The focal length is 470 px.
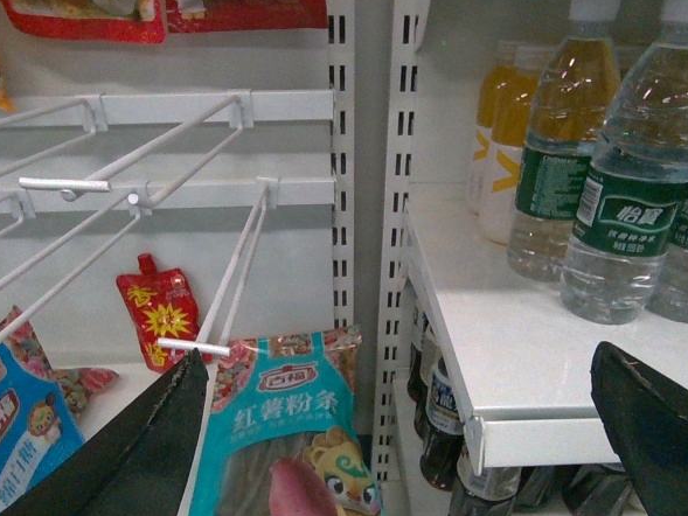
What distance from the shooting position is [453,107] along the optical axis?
530mm

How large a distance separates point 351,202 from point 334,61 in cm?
16.7

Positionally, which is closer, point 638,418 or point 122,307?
point 638,418

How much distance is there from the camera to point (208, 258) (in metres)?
0.606

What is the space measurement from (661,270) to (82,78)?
55.9cm

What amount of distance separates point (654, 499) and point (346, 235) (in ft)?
1.779

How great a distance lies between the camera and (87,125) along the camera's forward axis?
1.567 feet

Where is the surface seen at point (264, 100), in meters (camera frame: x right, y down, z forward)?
(-0.081, -0.161, 0.485)

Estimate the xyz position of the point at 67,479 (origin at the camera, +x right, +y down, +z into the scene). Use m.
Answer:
(-0.039, 0.031, 0.065)

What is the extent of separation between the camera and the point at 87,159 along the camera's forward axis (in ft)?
1.722

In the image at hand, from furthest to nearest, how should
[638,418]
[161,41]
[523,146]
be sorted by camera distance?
[161,41] > [523,146] > [638,418]

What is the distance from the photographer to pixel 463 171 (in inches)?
22.27

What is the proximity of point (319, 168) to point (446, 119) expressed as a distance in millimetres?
157

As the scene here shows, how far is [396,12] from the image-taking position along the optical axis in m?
0.482

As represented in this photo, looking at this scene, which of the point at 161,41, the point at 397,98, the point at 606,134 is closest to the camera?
the point at 606,134

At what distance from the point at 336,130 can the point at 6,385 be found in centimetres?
40.3

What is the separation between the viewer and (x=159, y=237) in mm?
585

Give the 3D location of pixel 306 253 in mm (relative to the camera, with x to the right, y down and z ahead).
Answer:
(-48, -5, 618)

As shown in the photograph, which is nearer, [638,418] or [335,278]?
[638,418]

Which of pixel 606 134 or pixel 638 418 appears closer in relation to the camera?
pixel 638 418

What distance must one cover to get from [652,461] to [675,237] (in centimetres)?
31.9

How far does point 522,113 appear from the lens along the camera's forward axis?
410mm

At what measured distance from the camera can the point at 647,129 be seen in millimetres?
290
